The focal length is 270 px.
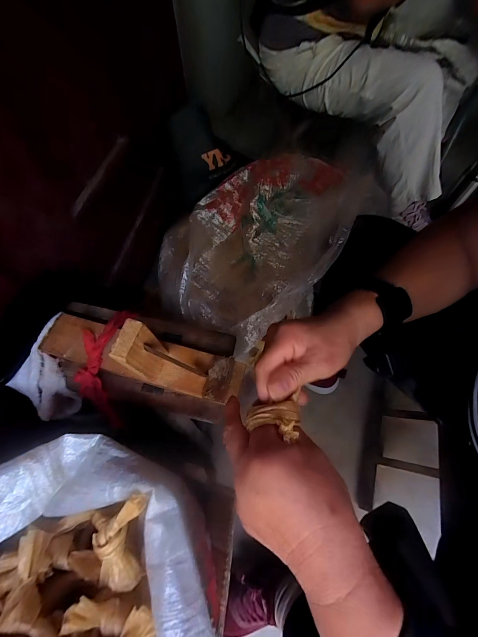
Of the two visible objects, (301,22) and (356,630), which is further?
(301,22)

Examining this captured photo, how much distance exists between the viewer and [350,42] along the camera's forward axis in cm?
68.6

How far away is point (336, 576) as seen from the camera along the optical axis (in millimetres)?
155

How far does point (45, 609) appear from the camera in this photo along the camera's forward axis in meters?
0.212

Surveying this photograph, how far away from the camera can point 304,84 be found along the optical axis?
0.767 metres

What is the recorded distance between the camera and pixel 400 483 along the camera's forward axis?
0.620 m

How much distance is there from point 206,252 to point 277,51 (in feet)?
2.377

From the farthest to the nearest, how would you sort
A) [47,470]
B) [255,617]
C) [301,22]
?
[301,22], [255,617], [47,470]

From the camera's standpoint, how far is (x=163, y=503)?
0.696 feet

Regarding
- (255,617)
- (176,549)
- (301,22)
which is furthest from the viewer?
(301,22)

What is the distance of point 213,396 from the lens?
1.114 feet

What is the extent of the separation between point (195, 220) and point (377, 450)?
637 mm

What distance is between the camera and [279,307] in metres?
0.387

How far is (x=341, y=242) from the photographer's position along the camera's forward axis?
375 mm

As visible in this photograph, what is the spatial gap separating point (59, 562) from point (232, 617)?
0.447 meters

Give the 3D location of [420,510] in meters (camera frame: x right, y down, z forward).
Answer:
(0.389, 0.413, 0.590)

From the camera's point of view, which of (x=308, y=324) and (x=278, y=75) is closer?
(x=308, y=324)

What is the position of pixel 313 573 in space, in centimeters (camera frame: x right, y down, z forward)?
(4.4, 15.0, 16.1)

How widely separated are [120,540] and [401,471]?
62.3 centimetres

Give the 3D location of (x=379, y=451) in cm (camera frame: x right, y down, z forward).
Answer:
(32.2, 30.5, 63.0)

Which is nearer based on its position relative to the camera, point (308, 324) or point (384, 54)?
point (308, 324)

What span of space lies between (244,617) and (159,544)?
1.532 ft

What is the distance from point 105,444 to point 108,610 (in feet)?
0.381
